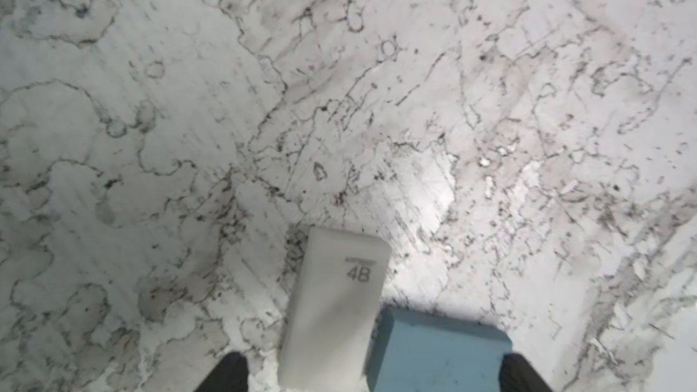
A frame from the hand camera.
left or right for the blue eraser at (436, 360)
right
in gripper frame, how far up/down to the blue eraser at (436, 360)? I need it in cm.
2.8 cm down
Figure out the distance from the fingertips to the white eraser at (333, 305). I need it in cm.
2.5 cm
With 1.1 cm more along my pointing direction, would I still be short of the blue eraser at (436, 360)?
yes
